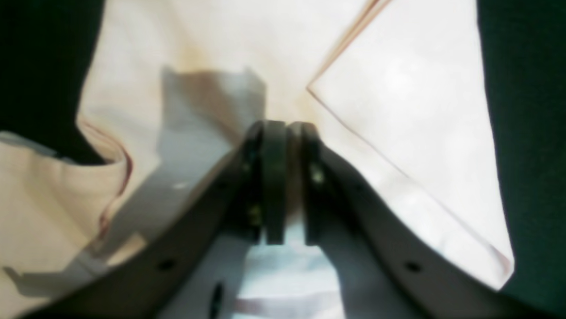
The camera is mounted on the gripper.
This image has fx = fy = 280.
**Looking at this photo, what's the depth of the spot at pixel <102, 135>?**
roughly 10.7 cm

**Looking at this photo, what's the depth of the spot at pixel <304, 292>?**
roughly 11.6 cm

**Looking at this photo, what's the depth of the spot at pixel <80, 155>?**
roughly 10.1 cm

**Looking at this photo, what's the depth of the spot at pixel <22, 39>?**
roughly 9.8 cm

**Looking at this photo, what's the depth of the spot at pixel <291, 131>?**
roughly 11.0 cm

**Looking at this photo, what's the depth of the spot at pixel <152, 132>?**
roughly 10.3 cm

